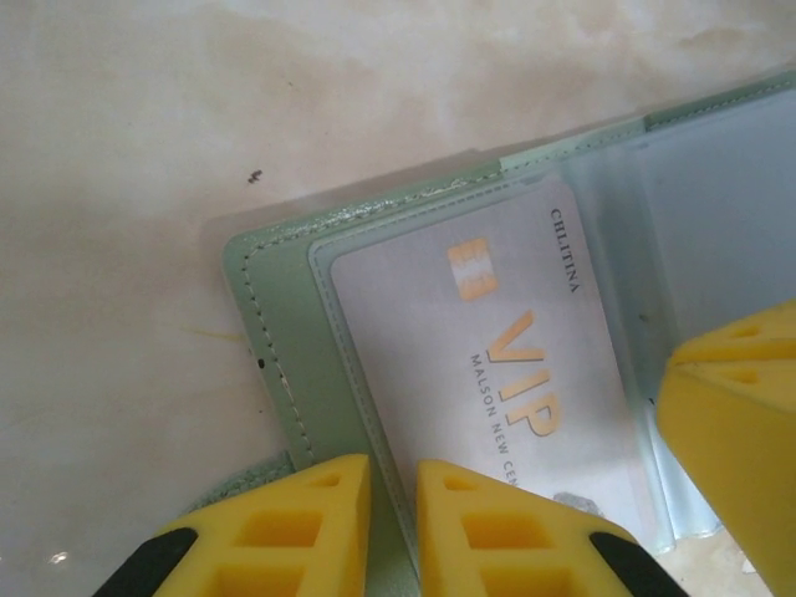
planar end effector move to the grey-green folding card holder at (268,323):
23 millimetres to the left / 29 millimetres up
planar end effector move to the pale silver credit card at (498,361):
21 millimetres to the right / 18 millimetres up
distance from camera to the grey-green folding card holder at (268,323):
89 millimetres
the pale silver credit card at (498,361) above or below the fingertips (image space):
above
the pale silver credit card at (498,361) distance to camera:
99 millimetres
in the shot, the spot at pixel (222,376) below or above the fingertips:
above
